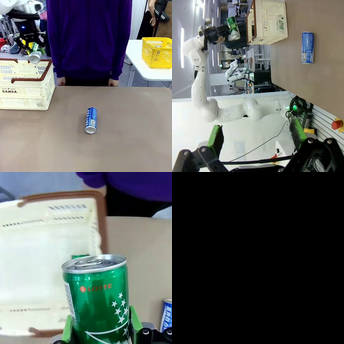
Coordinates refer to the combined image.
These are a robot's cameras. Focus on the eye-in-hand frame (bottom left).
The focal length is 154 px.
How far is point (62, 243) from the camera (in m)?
0.44
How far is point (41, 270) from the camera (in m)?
0.44
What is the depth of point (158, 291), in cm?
49.0
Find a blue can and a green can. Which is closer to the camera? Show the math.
Blue can: pixel (168, 314), depth ≈ 45.8 cm
Green can: pixel (97, 308), depth ≈ 10.5 cm
Depths: 10.5 < 45.8
Answer: green can
